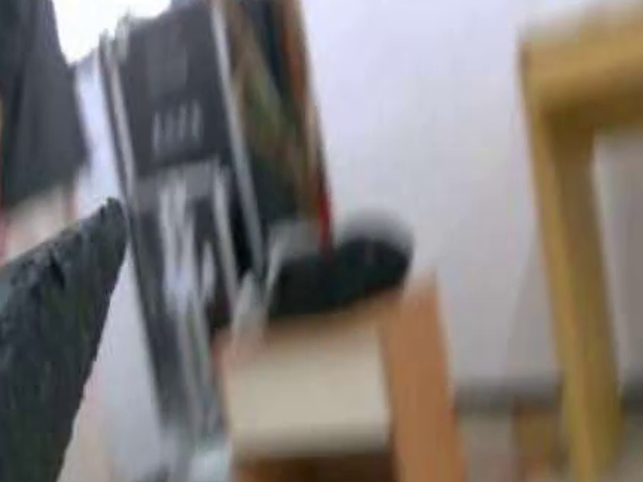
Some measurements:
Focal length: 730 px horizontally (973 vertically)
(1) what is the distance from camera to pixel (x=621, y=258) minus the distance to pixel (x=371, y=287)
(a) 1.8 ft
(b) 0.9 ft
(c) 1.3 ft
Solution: a
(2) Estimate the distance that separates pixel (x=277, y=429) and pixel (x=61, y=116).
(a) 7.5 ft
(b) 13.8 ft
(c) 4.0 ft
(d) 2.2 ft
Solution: d
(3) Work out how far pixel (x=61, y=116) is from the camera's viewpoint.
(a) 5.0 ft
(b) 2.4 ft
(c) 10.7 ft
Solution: a
